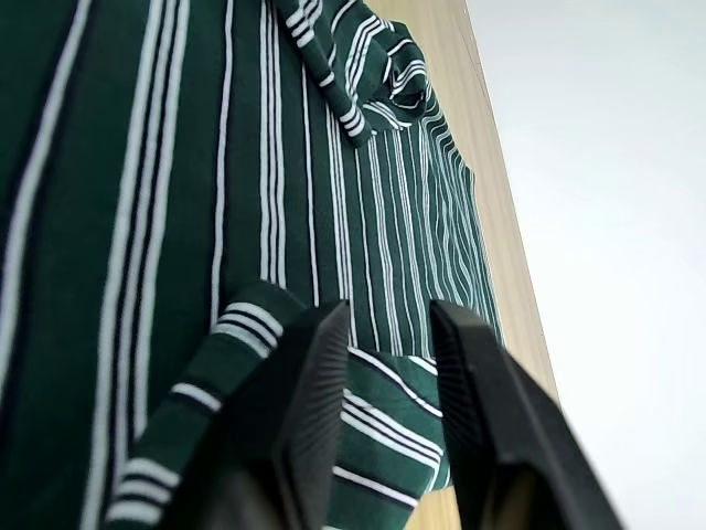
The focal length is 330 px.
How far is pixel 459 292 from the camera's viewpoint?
32.1 cm

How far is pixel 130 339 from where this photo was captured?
0.096 meters

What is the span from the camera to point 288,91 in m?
0.168

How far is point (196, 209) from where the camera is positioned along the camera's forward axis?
11.7cm

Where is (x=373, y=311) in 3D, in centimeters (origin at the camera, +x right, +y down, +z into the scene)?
(0.9, 1.7, 19.1)

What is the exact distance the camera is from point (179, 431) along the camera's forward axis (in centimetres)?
8.9

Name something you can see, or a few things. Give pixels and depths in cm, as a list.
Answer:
- striped cloth [111, 166]: 10.1 cm

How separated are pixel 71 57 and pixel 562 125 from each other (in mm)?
822

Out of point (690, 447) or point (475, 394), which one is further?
point (690, 447)

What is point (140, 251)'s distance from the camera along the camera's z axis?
0.103 m

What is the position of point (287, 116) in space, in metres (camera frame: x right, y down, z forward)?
(-0.035, -0.081, 0.164)

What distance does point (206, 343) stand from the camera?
0.335 feet

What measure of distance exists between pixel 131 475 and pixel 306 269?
95 mm

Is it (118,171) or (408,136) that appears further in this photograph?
(408,136)

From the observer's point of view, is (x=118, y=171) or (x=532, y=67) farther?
(x=532, y=67)

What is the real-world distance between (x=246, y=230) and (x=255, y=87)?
2.70 inches

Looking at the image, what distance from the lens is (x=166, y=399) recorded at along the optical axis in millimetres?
92

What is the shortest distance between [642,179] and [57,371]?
0.827 metres
